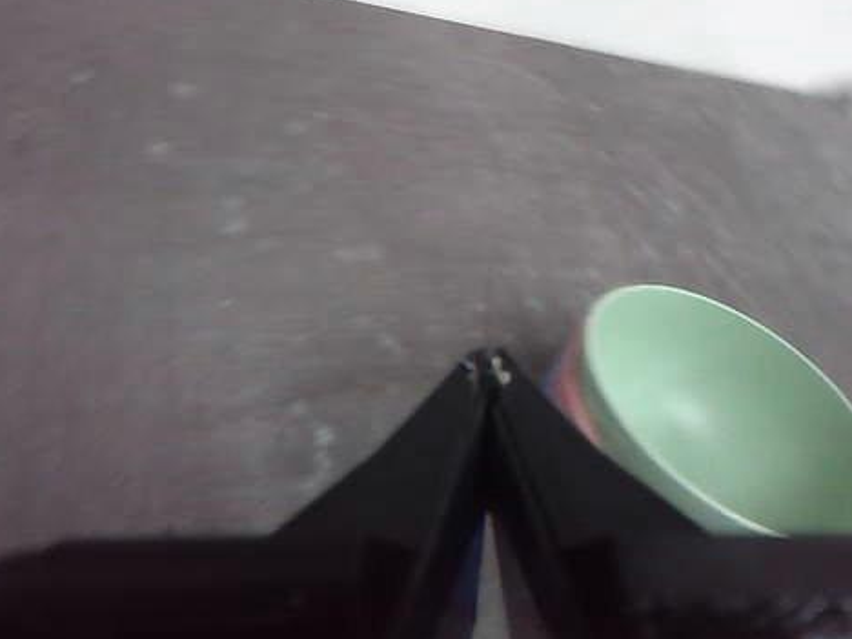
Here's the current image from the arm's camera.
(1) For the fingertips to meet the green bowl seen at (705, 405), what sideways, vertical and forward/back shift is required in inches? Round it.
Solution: right by 5 / down by 7 / forward by 11
